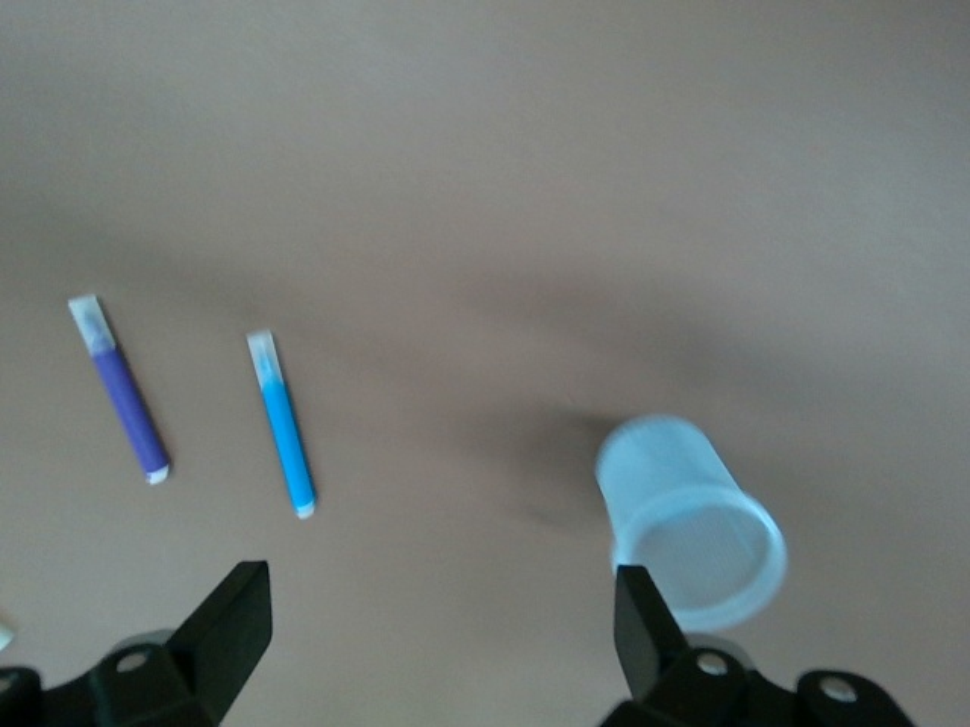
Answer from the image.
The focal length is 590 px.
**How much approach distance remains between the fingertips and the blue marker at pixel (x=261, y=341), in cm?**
22.5

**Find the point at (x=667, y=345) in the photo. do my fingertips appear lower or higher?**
lower

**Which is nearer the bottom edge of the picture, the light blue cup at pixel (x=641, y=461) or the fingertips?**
the fingertips

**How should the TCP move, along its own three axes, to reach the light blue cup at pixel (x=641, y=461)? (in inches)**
4.2 to the right, 0.8 down, 7.5 forward

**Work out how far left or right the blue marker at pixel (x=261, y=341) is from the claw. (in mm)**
135 to the left

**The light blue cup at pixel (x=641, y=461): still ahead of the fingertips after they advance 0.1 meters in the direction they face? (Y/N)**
Y

